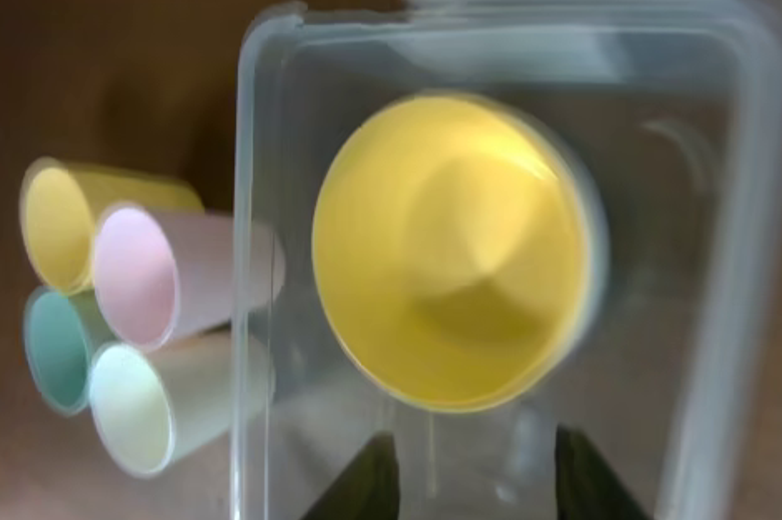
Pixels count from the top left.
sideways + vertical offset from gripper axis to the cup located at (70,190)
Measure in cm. 23.3cm left; 2.0cm down
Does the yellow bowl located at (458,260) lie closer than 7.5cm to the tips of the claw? Nope
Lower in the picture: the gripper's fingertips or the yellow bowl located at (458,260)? The gripper's fingertips
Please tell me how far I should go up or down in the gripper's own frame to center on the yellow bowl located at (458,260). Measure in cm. 3.3cm down
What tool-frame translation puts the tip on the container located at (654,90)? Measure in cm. 8.0cm right; 4.3cm up; 16.6cm forward
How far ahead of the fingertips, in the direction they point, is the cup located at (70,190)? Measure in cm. 23.1cm
